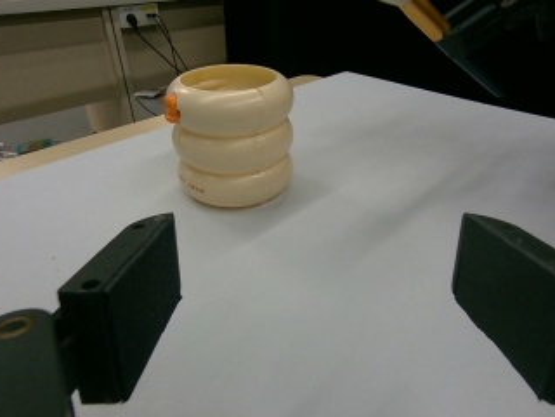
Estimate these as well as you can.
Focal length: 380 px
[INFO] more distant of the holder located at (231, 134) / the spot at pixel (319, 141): The spot at pixel (319, 141)
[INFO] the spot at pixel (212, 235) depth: 11.6 in
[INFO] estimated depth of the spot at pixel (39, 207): 13.0 in
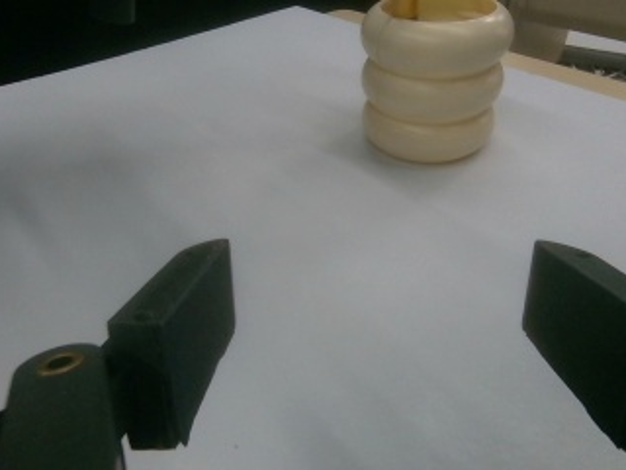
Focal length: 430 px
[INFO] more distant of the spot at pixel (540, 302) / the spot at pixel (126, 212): The spot at pixel (126, 212)
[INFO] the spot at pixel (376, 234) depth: 10.6 in
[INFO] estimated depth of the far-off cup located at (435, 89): 10.9 in
